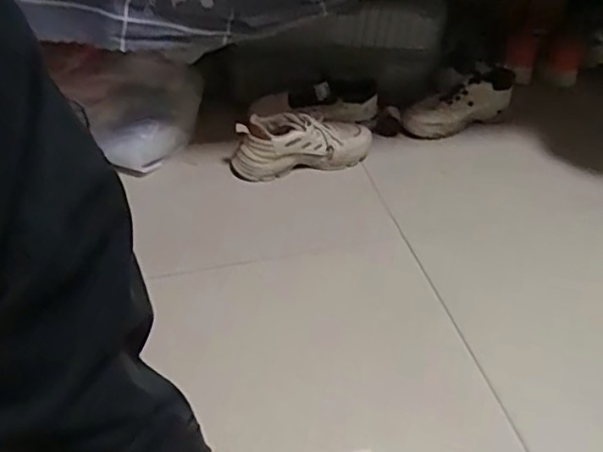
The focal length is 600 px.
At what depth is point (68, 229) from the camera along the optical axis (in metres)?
0.260

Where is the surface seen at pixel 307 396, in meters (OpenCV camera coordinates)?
(0.010, 0.303, 1.059)

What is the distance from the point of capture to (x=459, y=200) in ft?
4.272

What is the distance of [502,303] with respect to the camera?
1352mm

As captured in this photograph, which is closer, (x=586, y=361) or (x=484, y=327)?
(x=586, y=361)

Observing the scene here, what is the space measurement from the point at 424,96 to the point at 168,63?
1.769ft

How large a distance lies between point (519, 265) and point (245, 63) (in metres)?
0.749

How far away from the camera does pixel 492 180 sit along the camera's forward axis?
4.114ft

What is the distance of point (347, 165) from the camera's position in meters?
1.217

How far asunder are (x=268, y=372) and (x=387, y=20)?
73.5cm

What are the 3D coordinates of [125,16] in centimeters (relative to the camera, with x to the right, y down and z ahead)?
(-27.6, -32.9, 93.5)

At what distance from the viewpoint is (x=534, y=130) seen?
1374 millimetres

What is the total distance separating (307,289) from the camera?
1.036 m

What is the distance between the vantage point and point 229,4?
97.3 centimetres

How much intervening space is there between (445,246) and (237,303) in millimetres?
529

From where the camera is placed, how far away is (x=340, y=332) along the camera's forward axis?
1026 millimetres

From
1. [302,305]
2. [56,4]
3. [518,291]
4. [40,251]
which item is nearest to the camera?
[40,251]

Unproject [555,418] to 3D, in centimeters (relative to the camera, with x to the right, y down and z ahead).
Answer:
(56.0, 42.4, 131.0)

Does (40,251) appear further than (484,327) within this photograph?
No

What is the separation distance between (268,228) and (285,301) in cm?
13.8

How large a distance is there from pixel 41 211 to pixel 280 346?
2.786ft

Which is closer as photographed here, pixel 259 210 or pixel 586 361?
pixel 259 210

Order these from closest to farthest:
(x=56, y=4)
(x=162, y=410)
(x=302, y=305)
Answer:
(x=162, y=410) < (x=56, y=4) < (x=302, y=305)
